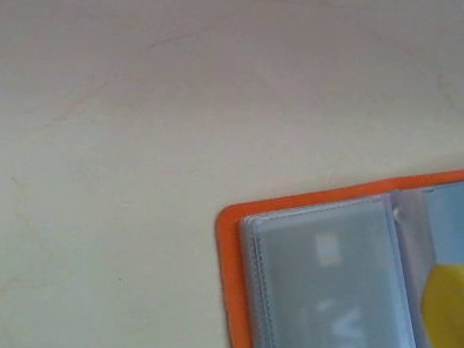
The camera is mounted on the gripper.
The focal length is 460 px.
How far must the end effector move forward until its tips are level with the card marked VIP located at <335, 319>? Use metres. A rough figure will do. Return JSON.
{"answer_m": 0.05}

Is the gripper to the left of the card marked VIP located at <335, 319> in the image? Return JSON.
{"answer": true}

